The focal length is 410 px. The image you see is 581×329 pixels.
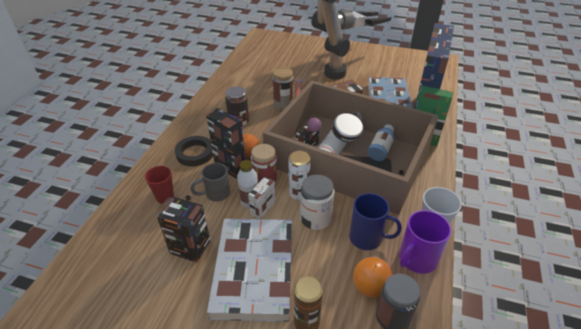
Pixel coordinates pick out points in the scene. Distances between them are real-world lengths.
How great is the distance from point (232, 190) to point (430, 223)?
1.684 ft

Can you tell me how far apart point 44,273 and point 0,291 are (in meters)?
0.941

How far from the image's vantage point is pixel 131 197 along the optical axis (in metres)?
1.103

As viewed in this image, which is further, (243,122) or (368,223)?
(243,122)

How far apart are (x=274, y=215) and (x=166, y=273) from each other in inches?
11.51

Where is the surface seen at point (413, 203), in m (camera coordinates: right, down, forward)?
(0.323, 0.103, 1.082)

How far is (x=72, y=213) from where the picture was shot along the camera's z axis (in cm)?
191.8

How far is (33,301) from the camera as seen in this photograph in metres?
0.883

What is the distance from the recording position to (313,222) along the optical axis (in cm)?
99.5

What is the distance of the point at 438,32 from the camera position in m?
1.218

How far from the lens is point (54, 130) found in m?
2.377

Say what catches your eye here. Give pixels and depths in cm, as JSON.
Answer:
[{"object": "cup", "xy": [160, 188], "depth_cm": 103.6}, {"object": "box", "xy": [262, 197], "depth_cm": 100.9}, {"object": "jar", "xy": [264, 162], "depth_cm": 106.4}, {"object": "bottle", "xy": [381, 143], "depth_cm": 115.9}]

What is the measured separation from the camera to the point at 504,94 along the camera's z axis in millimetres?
2623

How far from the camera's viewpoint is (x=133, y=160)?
7.178ft

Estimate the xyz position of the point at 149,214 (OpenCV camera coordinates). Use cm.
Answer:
(-36.3, 12.9, 105.9)

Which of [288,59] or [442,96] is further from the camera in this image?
[288,59]

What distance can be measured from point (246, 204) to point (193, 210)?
19.8 centimetres
